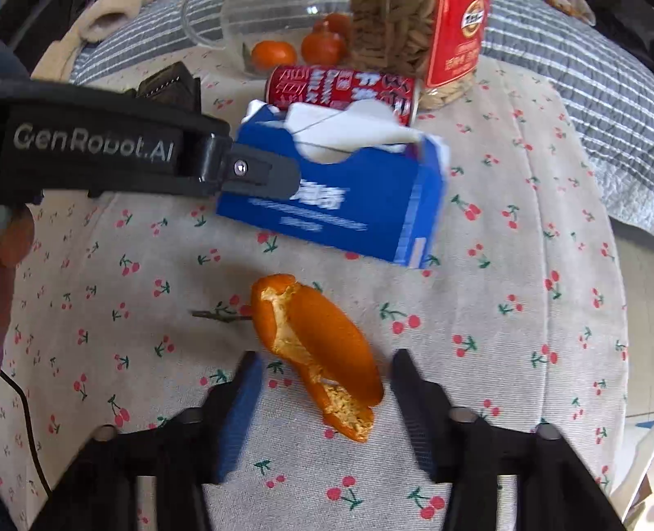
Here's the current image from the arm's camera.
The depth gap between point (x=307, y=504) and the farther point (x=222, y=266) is 50 millimeters.
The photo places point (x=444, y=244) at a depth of 141 millimeters.
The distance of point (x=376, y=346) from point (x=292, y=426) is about 50 millimeters.
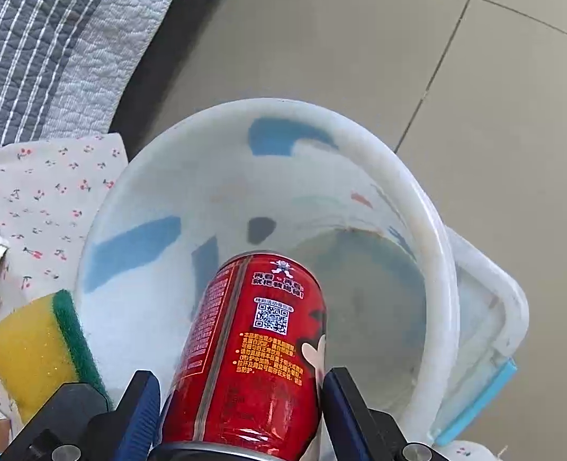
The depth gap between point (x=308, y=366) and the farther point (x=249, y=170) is 77 millimeters.
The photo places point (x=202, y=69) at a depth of 622 millimeters.
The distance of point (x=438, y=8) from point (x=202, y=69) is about 408 millimeters.
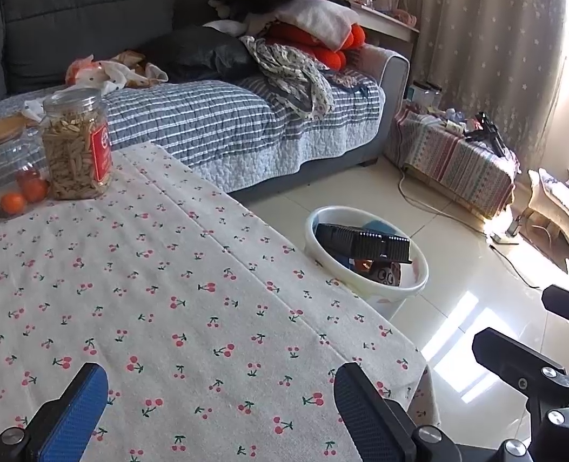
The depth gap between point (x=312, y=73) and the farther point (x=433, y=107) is 703 millimeters.
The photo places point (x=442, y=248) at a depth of 1093 millimeters.
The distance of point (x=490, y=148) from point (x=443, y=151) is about 292 millimeters.
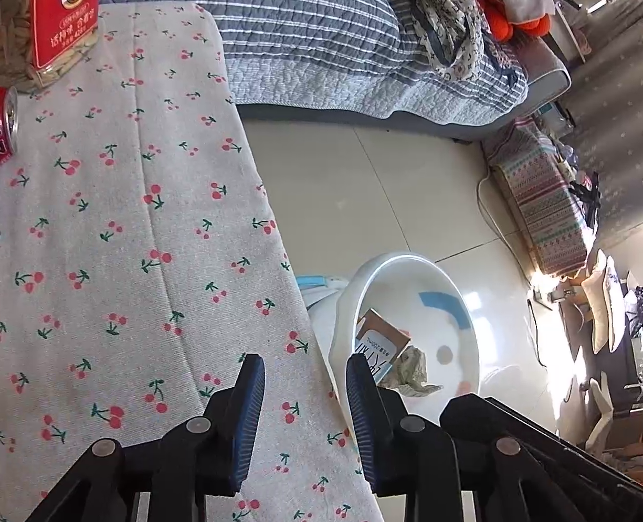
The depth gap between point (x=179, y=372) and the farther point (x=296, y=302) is 59 millimeters.
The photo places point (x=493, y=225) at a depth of 1042 millimeters.
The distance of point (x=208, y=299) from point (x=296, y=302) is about 60 millimeters.
